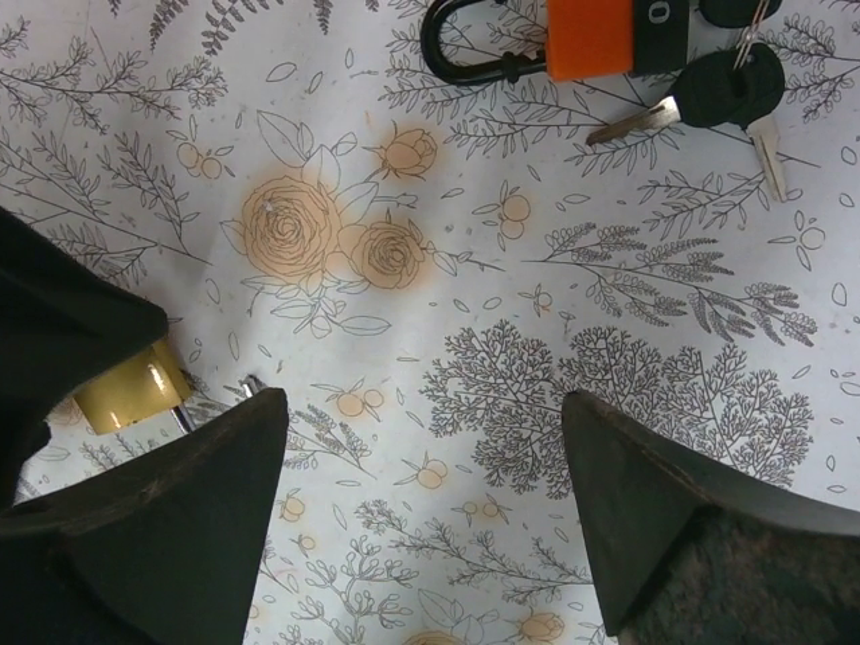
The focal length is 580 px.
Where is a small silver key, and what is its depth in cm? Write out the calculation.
Location: (763, 128)
Edge pixels: (757, 119), (785, 193)
Span in pixels = √((785 - 757)² + (193 - 119)²) = 79 px
True span ≈ 2.8 cm
Depth = focal length × true span / span in pixels = 580 × 2.8 / 79 = 20.6 cm
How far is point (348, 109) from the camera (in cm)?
21.3
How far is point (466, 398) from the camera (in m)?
0.241
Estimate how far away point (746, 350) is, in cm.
22.1
